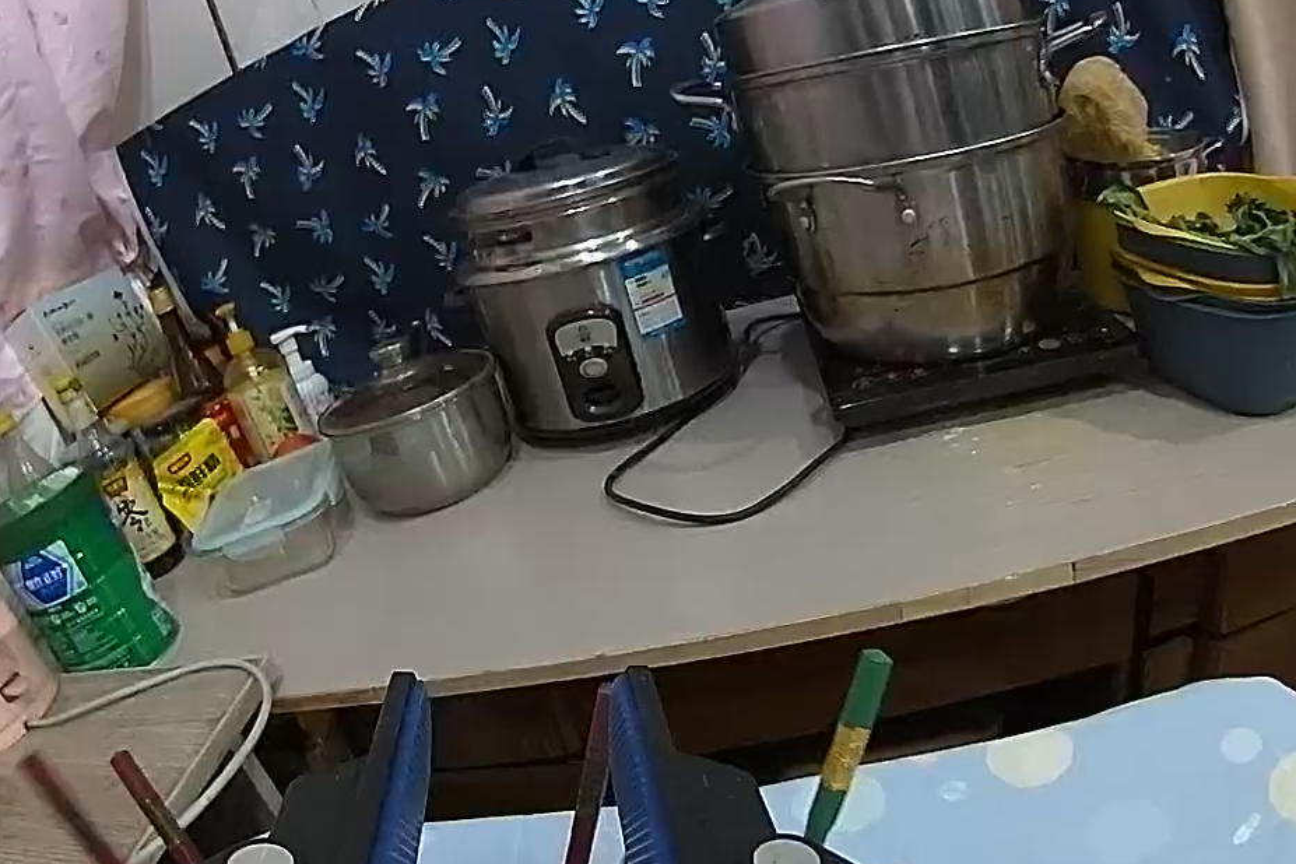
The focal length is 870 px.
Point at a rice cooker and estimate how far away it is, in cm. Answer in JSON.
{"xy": [586, 281], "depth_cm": 75.7}
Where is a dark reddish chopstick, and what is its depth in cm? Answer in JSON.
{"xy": [144, 793], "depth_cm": 27.8}
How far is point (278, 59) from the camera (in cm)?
97.5
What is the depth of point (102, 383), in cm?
101.3
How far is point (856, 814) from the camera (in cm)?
39.4
